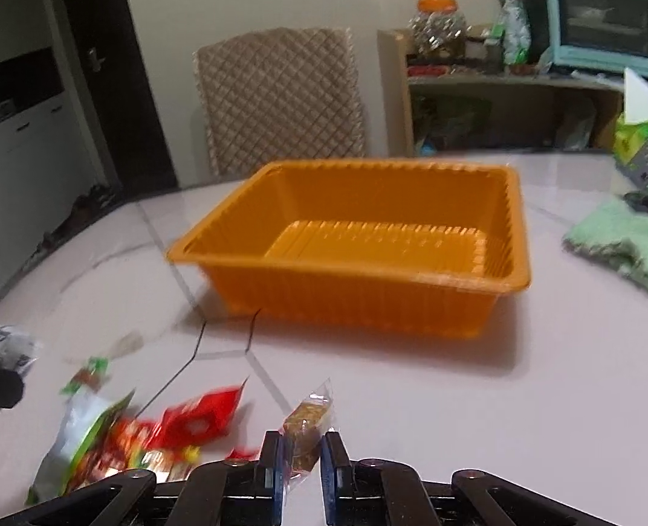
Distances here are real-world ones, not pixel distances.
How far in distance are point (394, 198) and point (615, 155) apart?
1.429 ft

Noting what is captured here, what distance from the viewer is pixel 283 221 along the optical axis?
1.675 feet

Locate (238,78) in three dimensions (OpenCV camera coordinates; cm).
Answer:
(-22.7, -51.7, 116.5)

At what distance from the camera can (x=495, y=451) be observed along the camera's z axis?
24.1 cm

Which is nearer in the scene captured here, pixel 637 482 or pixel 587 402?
pixel 637 482

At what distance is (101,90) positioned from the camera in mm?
2838

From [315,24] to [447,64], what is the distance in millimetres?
452

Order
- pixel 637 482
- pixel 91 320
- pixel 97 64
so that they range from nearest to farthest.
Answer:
1. pixel 637 482
2. pixel 91 320
3. pixel 97 64

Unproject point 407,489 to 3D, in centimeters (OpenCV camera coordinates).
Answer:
(1.7, 4.3, 7.8)

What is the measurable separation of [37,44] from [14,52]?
24.8 centimetres

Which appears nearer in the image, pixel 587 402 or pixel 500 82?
pixel 587 402

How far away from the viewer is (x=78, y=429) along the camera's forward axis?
0.26m

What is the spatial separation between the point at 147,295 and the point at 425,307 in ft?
0.93

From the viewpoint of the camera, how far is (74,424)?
0.870ft

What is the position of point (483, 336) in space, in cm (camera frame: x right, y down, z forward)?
(12.2, 5.3, 32.7)

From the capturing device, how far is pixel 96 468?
24.4cm

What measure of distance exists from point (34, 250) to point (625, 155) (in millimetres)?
2793

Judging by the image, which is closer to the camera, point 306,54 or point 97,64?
point 306,54

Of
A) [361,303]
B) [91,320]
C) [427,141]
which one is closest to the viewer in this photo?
[361,303]

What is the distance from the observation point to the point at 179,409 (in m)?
0.27

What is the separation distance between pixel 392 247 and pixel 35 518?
41.3 centimetres

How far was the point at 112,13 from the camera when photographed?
254.9 centimetres

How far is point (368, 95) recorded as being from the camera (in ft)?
4.62
